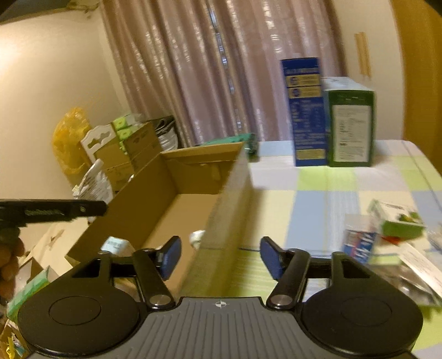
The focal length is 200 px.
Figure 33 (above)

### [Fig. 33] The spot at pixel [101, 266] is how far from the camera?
7.1 cm

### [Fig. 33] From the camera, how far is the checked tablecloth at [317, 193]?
41.1 cm

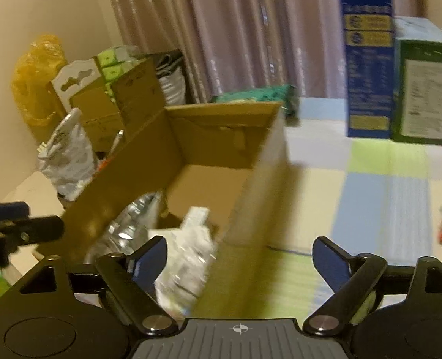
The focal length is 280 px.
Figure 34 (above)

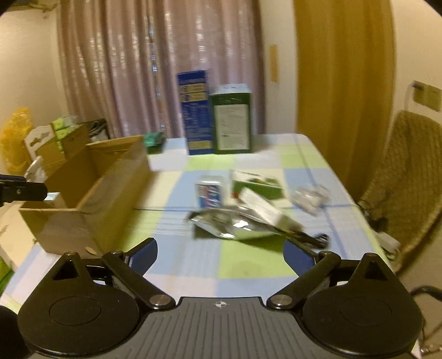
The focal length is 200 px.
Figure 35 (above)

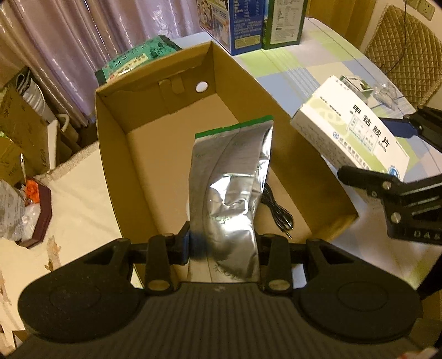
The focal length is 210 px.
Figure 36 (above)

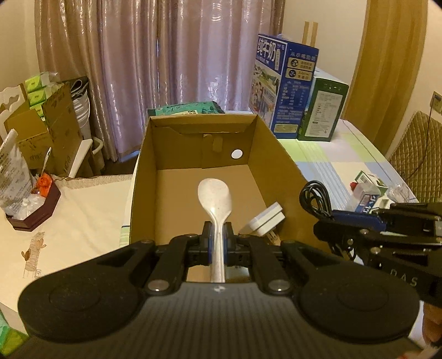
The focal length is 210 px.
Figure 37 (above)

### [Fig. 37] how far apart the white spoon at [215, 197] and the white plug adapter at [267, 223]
13.8 cm

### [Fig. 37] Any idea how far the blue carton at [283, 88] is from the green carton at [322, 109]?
13.8 cm

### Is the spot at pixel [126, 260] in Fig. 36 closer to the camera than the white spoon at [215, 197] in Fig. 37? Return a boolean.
true

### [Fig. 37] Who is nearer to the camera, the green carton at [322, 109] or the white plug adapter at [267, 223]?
the white plug adapter

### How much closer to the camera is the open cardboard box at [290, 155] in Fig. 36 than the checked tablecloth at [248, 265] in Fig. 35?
7.2 cm

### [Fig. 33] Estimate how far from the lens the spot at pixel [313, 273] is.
8.1 cm

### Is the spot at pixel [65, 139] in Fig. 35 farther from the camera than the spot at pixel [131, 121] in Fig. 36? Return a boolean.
true

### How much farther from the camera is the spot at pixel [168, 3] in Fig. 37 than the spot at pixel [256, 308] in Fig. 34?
61.5 cm

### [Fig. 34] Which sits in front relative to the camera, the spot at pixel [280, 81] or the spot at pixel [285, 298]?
the spot at pixel [285, 298]

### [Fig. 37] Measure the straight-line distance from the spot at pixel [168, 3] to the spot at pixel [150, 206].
129.2 cm

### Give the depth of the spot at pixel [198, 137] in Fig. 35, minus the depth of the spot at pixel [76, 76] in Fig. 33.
-56.1 cm

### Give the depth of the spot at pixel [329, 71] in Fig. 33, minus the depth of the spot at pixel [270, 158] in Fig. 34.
68.7 cm

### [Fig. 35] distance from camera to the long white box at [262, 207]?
34.1 cm

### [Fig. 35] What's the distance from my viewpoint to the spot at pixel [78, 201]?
49.5 cm

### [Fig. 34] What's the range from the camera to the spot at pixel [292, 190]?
43.2 cm

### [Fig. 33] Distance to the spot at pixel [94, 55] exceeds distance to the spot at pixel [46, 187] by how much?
21.5 cm

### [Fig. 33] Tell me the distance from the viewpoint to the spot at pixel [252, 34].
107.0 cm

